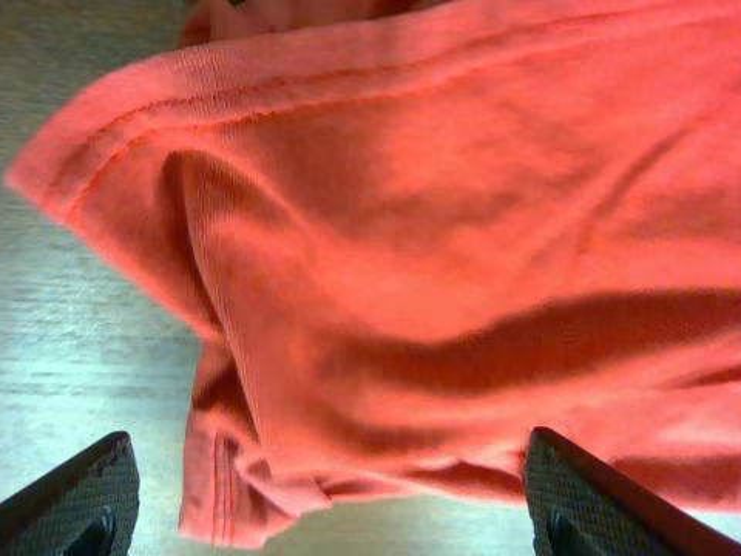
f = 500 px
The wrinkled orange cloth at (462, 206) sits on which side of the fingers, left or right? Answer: right
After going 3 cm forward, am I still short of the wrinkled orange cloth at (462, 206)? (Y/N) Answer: Y
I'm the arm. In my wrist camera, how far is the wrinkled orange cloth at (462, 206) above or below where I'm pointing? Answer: up by 2.9 cm
